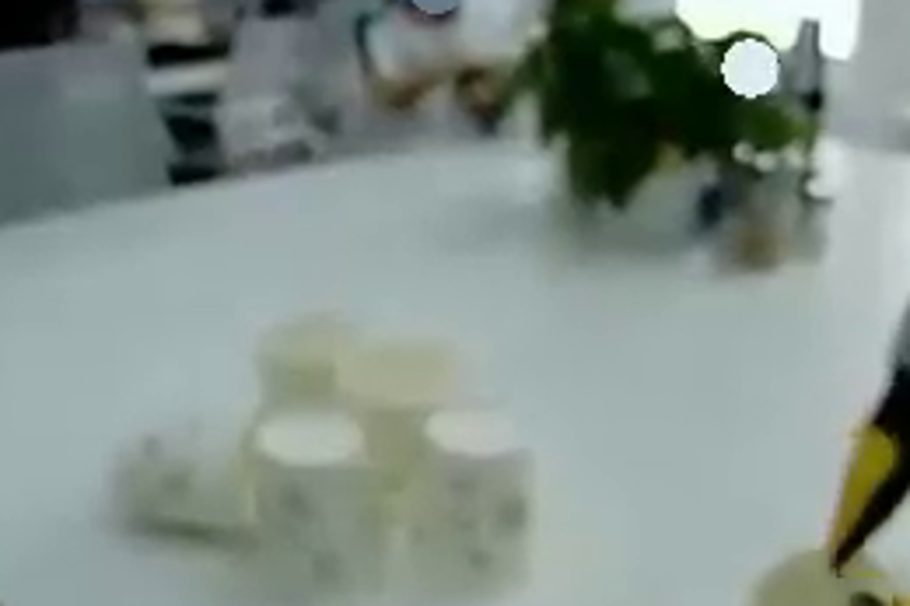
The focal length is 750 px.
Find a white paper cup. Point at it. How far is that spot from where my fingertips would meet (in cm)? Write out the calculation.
Where the fingertips would meet: pixel (393, 578), depth ~ 12.4 cm
White paper cup: pixel (320, 534), depth ~ 34.0 cm
Ahead = object depth - fingertip depth = 34.0 - 12.4 = 21.6 cm
Right of the fingertips ~ -3.9 cm
Down from the fingertips ~ 6.5 cm
Distance = sqrt(ahead**2 + right**2 + down**2) = sqrt(21.6**2 + (-3.9)**2 + 6.5**2) = 22.9 cm
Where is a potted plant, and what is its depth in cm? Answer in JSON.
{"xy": [631, 96], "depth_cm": 75.7}
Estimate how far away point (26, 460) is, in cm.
45.3
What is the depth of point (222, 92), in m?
2.726
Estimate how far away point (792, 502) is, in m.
0.415
